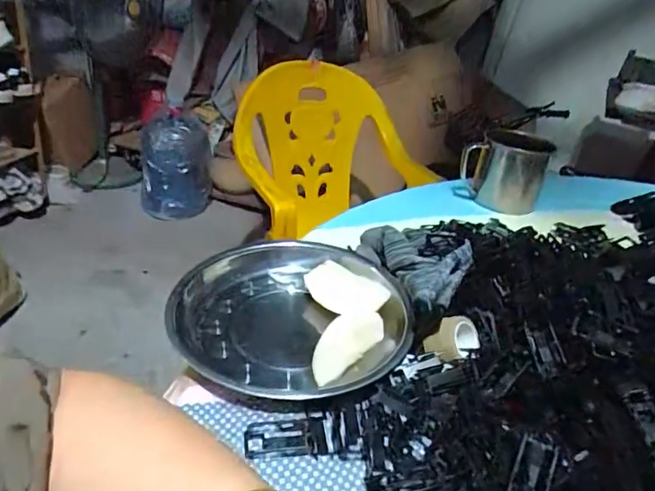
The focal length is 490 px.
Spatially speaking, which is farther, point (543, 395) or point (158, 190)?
point (158, 190)

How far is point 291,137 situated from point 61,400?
1.329 metres

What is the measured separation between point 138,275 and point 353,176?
37.26 inches

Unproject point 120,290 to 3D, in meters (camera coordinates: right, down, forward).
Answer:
(-0.804, 0.175, 1.909)

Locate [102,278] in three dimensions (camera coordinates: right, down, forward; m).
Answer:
(-0.881, 0.129, 1.926)

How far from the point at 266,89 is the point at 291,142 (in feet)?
0.623

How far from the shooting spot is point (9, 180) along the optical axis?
6.767 feet

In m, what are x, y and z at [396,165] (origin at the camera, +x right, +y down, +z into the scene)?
(0.282, -0.325, 1.992)

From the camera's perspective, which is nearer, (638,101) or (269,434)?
(269,434)

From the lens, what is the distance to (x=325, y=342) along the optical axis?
0.365 m

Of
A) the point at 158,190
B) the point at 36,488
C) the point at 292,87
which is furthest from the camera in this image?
the point at 158,190

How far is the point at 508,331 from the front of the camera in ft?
1.210

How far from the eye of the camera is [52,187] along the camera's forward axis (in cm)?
234.6

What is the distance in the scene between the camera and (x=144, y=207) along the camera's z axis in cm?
237.0

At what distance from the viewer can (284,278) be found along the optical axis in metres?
0.455

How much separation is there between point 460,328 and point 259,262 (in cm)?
18.9

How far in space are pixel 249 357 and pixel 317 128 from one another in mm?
1252

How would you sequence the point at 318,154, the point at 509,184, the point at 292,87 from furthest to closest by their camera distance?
the point at 318,154, the point at 292,87, the point at 509,184

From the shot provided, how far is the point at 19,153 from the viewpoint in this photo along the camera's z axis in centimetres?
229.7

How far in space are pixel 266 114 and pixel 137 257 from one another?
0.865 metres

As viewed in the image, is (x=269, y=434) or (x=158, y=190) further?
(x=158, y=190)

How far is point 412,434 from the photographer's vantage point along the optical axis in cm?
30.6

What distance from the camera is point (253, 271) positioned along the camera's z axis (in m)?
0.449
